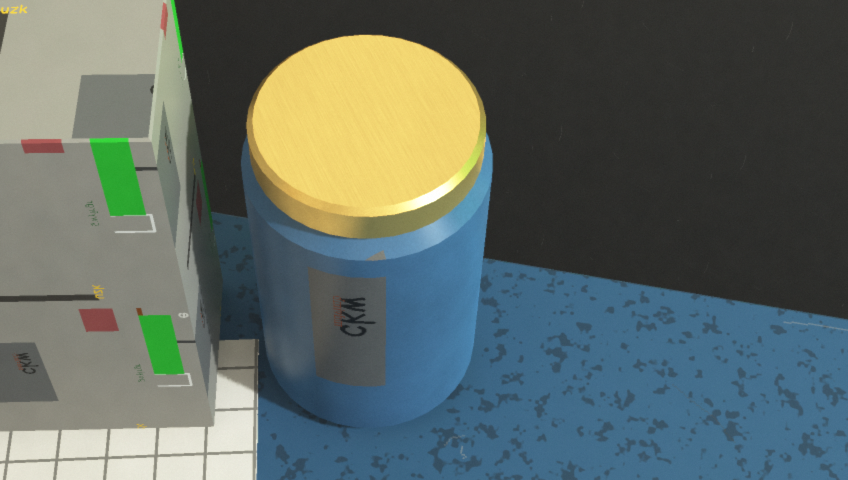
The spot at <375, 101> and the spot at <471, 62>: which is further from the camera? -> the spot at <471, 62>
The jar at pixel <367, 225> and the spot at <206, 213>: which is further from the camera? -> the spot at <206, 213>
The spot at <373, 290> and the spot at <287, 384>: which is further from the camera? -> the spot at <287, 384>
